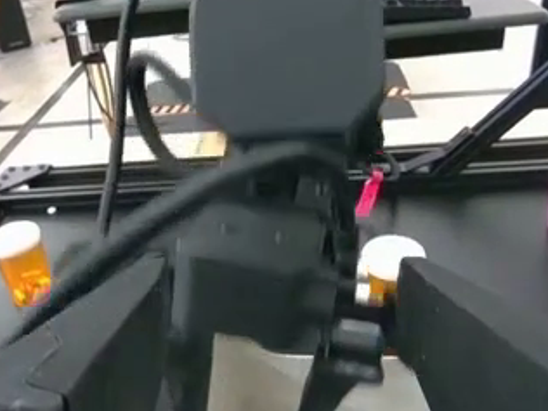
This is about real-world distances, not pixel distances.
<question>Give me the direct distance from the point at (19,137) to the point at (335,397).</question>
<answer>~2.911 m</answer>
<question>Give me the direct distance from the point at (267,82) to the point at (498,200).</question>
<answer>~0.463 m</answer>
<question>Give me the direct distance from the point at (19,92) to the point at (465,6).</question>
<answer>~3.056 m</answer>
<question>What distance separates the point at (267,82) from the camera?</question>
<answer>~0.169 m</answer>
<question>In this photo, does the point at (19,92) lie less than 1 m from the point the shot was taken from? Yes or no?</question>
<answer>No</answer>
<question>Which object, the point at (465,177) or the point at (465,6), has more distance to the camera?</question>
<answer>The point at (465,6)</answer>
